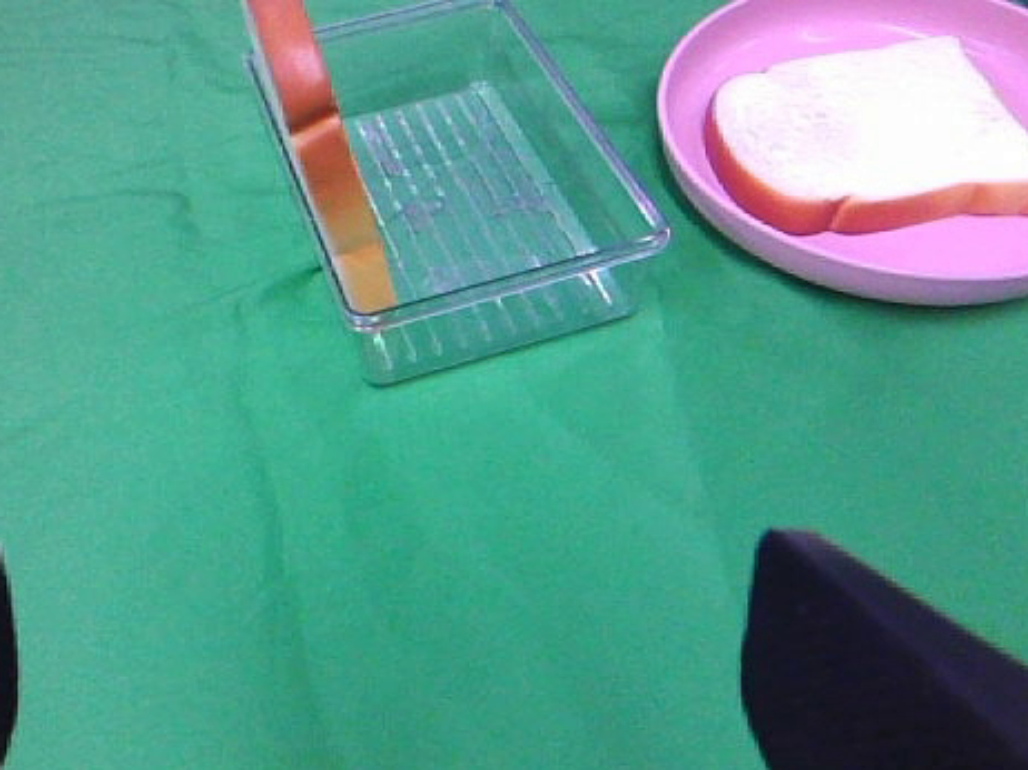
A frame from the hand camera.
Can you tell whether the bread slice at (873, 139) is broader than 8 centimetres? Reply YES or NO. YES
The plate is how far from the camera? Round it. 47 centimetres
Estimate the distance between the camera and the bread slice at (873, 139). Round it. 49 centimetres
